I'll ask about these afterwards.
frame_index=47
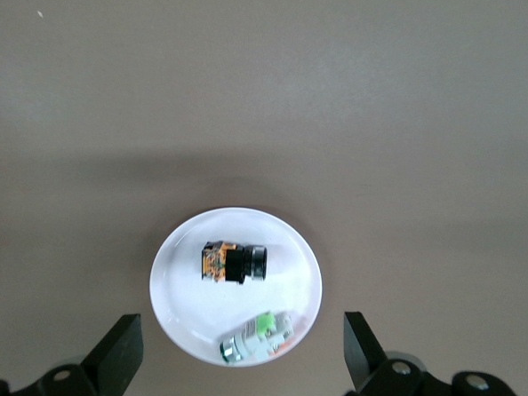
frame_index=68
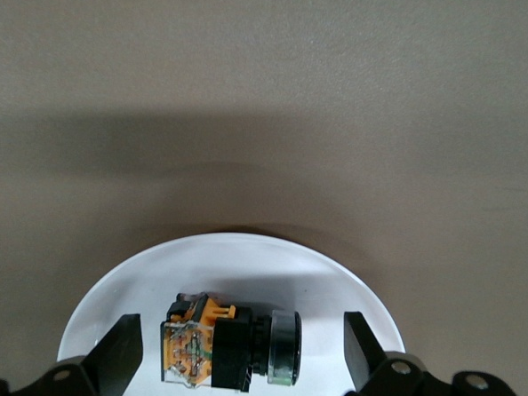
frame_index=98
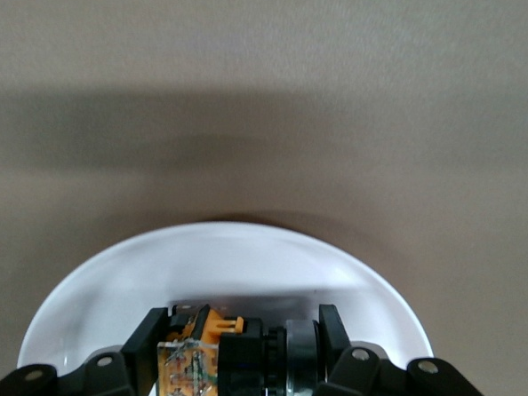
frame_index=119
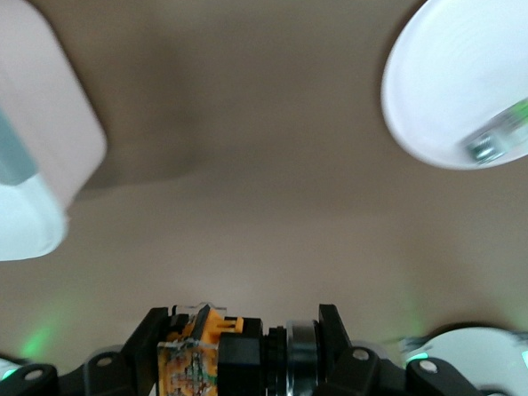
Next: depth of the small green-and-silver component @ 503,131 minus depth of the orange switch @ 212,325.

about 179 mm

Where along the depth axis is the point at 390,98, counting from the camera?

about 325 mm

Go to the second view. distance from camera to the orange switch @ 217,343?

about 160 mm

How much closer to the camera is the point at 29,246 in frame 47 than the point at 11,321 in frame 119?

347 mm

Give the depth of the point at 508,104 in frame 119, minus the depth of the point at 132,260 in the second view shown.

156 mm

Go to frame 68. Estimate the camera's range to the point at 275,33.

about 153 mm

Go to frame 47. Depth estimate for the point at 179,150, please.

about 355 mm

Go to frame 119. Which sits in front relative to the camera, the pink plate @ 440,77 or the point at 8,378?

the point at 8,378

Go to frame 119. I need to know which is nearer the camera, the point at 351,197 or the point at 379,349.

the point at 351,197

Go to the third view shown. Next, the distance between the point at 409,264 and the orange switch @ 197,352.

about 97 mm

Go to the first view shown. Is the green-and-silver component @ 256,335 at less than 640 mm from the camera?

yep

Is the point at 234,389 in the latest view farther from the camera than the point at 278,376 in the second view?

nope

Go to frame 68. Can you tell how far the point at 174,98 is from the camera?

about 160 mm

